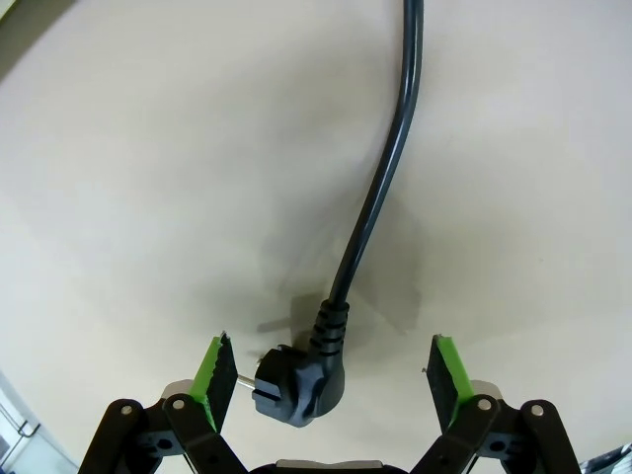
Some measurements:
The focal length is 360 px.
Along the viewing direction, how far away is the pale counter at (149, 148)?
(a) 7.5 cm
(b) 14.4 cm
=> b
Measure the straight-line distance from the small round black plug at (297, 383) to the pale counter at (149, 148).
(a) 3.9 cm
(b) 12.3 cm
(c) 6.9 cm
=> b
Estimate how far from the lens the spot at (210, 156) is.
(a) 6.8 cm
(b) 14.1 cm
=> b
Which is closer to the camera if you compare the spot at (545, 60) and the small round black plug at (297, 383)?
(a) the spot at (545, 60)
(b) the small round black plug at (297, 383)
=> a
